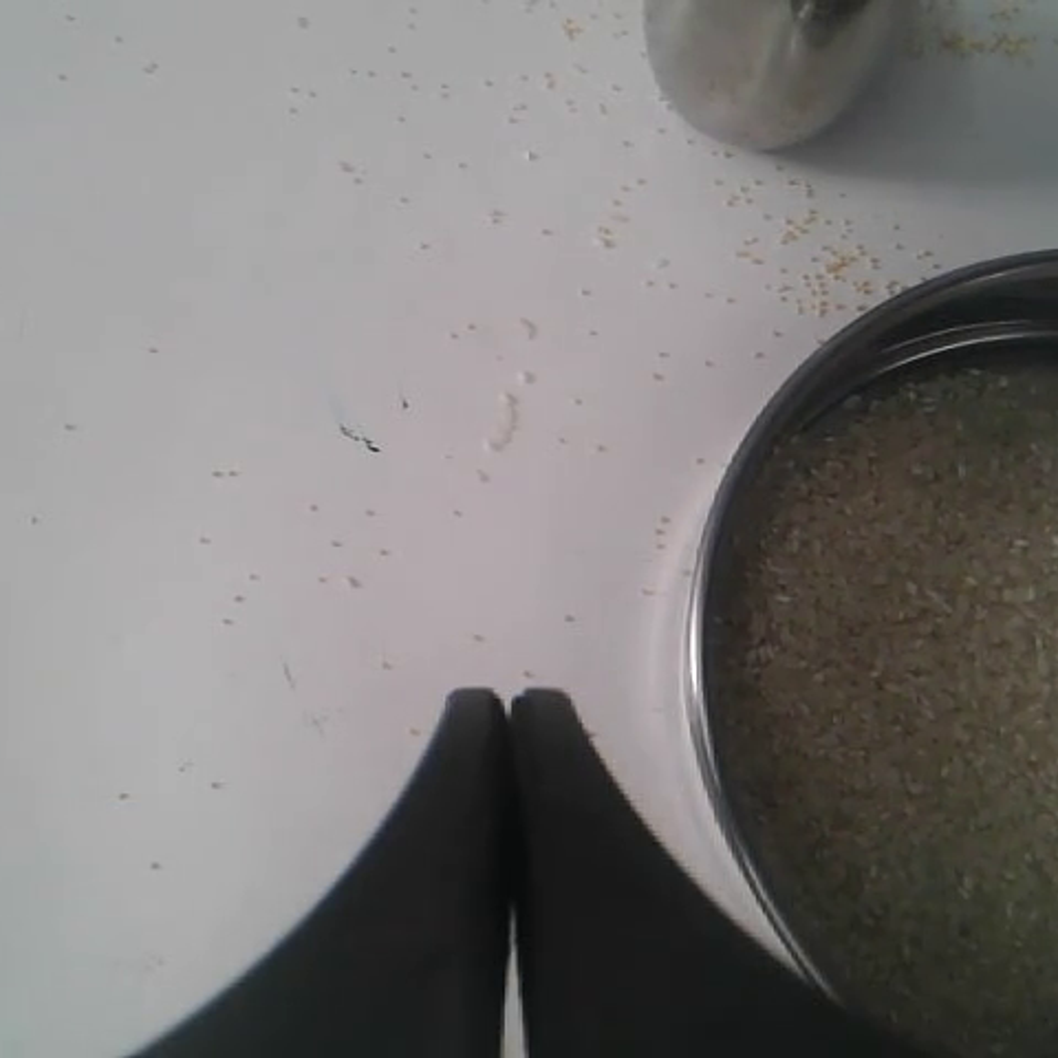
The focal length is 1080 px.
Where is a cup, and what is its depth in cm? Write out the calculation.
Location: (759, 78)
Edge pixels: (655, 76), (869, 76)
Span in the image = 869 - 655 = 214 px
Actual span ~ 6.1 cm
Distance = focal length * actual span / span in the image = 1080 * 6.1 / 214 = 30.8 cm
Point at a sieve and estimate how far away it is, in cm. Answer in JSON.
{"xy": [715, 552], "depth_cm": 25.8}
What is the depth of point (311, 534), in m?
0.31
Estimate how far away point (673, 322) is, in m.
0.33
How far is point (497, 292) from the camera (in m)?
0.33
